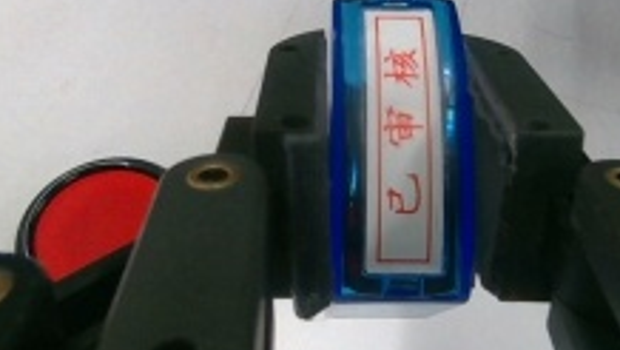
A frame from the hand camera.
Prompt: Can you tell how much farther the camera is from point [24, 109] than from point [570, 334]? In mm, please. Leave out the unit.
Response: 213

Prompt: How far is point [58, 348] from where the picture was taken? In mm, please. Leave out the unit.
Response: 68

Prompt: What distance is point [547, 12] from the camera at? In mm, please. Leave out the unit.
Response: 356

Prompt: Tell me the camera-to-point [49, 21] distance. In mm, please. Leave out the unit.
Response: 328

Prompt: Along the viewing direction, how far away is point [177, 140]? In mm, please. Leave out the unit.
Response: 290

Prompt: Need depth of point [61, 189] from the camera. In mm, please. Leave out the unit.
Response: 258

